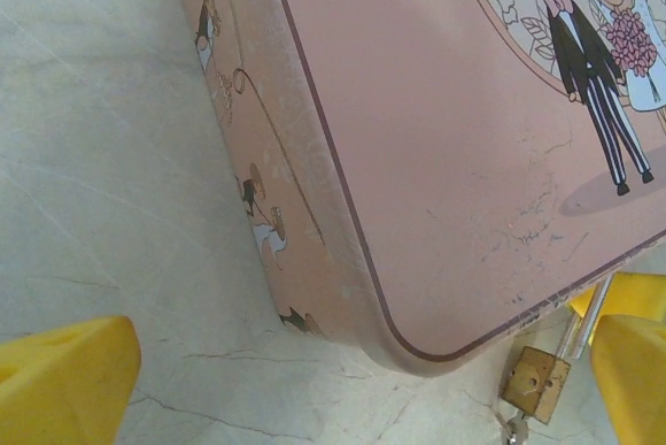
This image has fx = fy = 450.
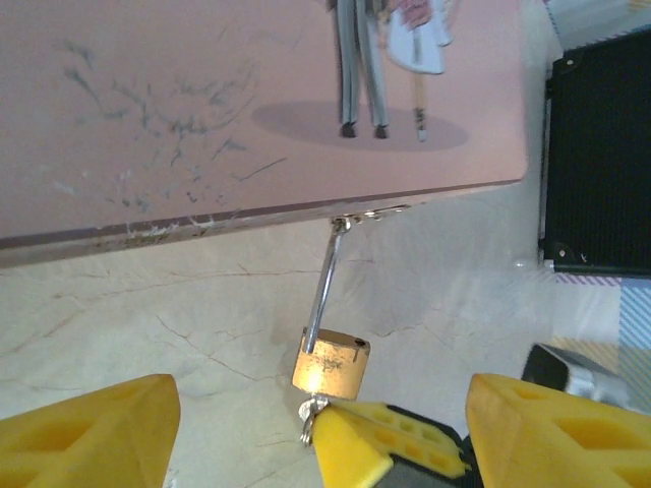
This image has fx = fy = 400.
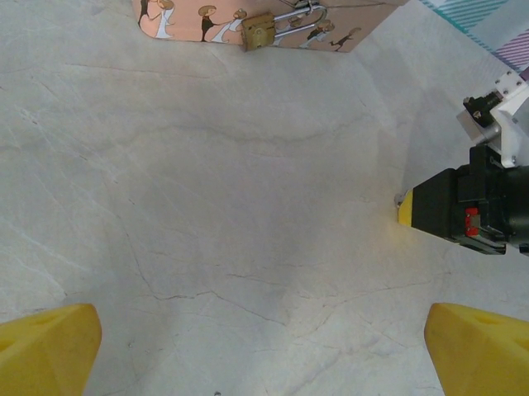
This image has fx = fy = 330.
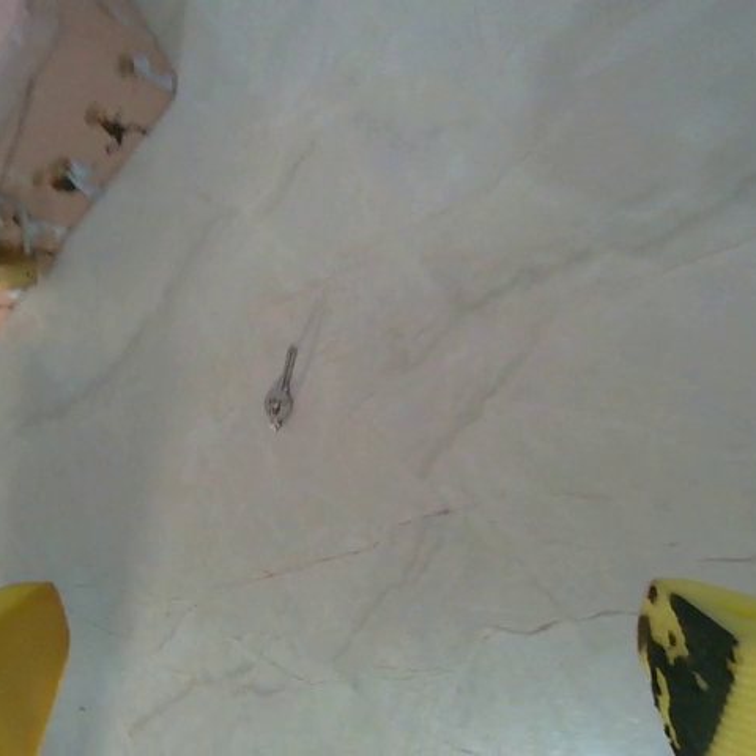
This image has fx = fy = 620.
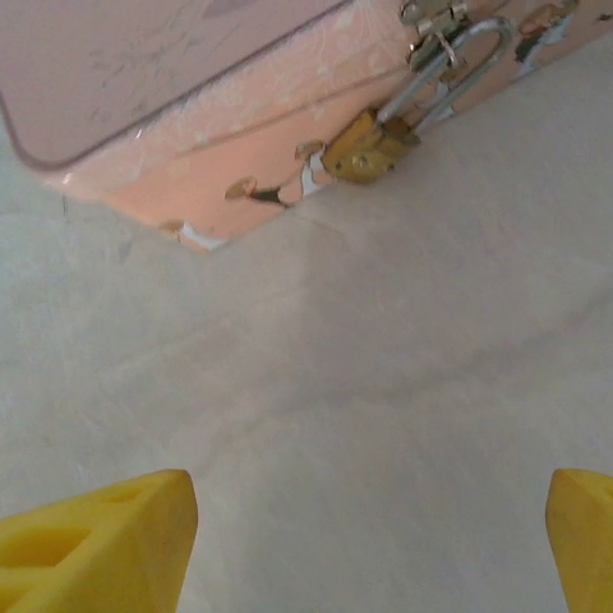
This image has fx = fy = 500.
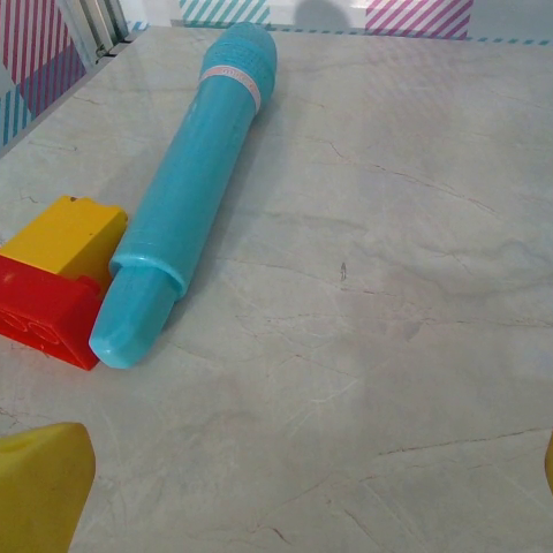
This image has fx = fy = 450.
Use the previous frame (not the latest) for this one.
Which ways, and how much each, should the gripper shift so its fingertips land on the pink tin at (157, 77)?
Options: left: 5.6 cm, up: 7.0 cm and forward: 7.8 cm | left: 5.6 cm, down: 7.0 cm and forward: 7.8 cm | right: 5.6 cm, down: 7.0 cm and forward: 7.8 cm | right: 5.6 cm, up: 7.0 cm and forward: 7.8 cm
left: 5.6 cm, up: 7.0 cm and forward: 7.8 cm
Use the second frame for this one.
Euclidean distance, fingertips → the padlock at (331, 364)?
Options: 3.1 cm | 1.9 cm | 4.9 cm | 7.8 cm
7.8 cm
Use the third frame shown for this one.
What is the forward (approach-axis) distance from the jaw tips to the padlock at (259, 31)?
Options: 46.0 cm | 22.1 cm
22.1 cm
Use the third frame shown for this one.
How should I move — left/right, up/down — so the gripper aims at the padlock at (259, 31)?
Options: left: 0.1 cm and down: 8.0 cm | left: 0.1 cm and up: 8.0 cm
left: 0.1 cm and up: 8.0 cm
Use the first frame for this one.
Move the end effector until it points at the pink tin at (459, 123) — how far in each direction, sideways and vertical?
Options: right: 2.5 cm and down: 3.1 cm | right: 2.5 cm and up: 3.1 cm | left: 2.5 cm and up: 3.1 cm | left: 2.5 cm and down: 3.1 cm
right: 2.5 cm and up: 3.1 cm
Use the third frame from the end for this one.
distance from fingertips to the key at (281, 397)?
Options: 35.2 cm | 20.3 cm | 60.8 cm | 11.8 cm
20.3 cm
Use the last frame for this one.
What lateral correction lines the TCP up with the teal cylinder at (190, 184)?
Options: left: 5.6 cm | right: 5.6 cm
left: 5.6 cm
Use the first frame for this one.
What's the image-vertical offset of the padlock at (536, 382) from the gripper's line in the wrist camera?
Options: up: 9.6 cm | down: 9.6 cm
down: 9.6 cm
